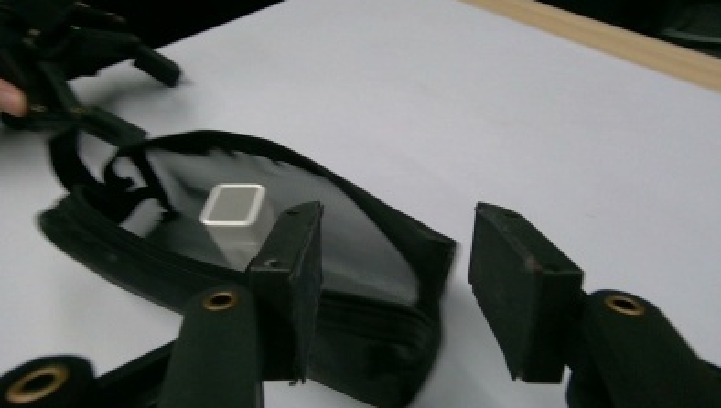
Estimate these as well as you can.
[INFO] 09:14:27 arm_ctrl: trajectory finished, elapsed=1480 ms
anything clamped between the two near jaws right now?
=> No, nothing between them.
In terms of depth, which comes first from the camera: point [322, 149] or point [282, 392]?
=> point [282, 392]
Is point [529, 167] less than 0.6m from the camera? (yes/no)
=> Yes
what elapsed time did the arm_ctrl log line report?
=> It reported an elapsed time of 1480 ms.
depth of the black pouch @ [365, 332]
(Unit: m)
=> 0.134
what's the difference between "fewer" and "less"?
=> Traditionally, "fewer" goes with things you can count and "less" goes with things you can't.
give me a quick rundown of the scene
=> An open black pouch with a grey lining sits on a white tabletop, with a pale box-shaped object inside it. Dark gripper jaws are in the foreground, and another dark mechanical gripper is at the upper left near the pouch's end. A bit of what looks like a fingertip shows at the left edge.
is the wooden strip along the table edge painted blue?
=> No, it's light tan.
